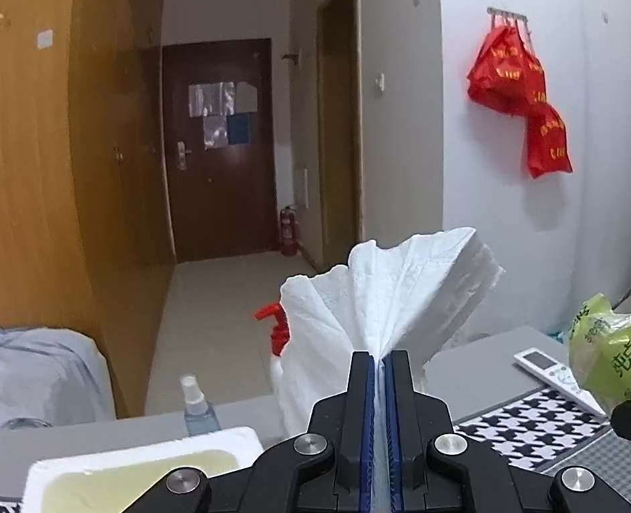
Question: What's the distance from my viewpoint to pixel (104, 39) in feet? Format: JSON
Answer: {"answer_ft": 4.7}

Question: Tell me how far into the scene pixel (617, 99) sits, measured from the camera. (in feet) Format: JSON
Answer: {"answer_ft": 4.9}

Question: What is the distance between the camera and pixel (581, 162) in feet? Format: JSON
Answer: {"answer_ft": 5.0}

Question: Tell me which of pixel (521, 176) and pixel (368, 227) is more distant from the lens. Format: JSON
Answer: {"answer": "pixel (368, 227)"}

Question: So how far is pixel (581, 162) from pixel (521, 176) in feet? Format: JSON
Answer: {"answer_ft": 1.3}

Question: Guess how far pixel (215, 326) is from the lens. (in feet) Format: JSON
Answer: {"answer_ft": 8.2}

